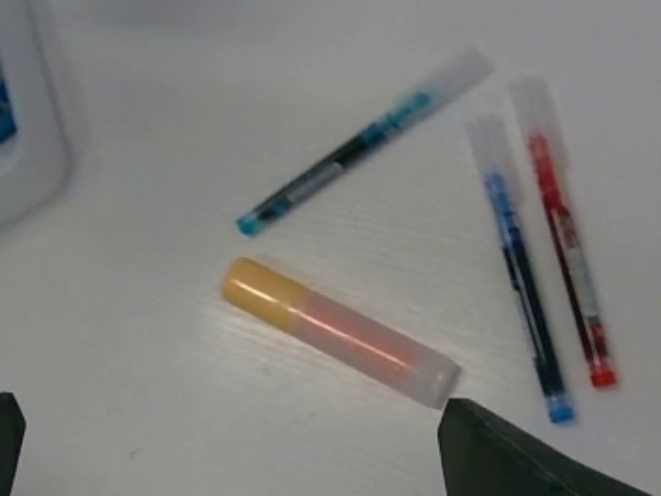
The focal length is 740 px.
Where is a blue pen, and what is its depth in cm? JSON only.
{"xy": [487, 132], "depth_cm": 33.9}
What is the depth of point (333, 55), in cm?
37.9
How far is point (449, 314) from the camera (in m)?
0.33
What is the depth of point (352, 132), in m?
0.37
